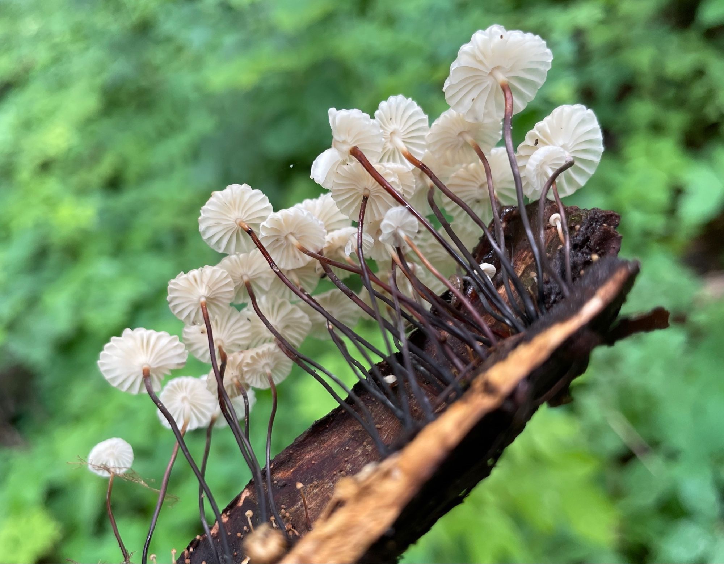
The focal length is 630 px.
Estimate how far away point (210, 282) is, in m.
0.083
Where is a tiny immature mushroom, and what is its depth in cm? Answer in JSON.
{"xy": [304, 504], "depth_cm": 7.5}
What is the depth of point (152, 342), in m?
0.085
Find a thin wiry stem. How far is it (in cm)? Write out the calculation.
Pixel: (519, 184)
Edge pixels: (499, 76), (536, 317)
Apparent span = √((536 − 499)² + (317 − 76)²) = 244 px
True span ≈ 3.0 cm
Distance = focal length × true span ÷ apparent span = 630 × 3.0 ÷ 244 = 7.7 cm
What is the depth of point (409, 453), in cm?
6.0
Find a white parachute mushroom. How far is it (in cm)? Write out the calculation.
Pixel: (494, 71)
Edge pixels: (448, 102), (545, 43)
Apparent span = √((545 − 448)² + (102 − 43)²) = 114 px
True span ≈ 1.4 cm
Distance = focal length × true span ÷ apparent span = 630 × 1.4 ÷ 114 = 7.7 cm
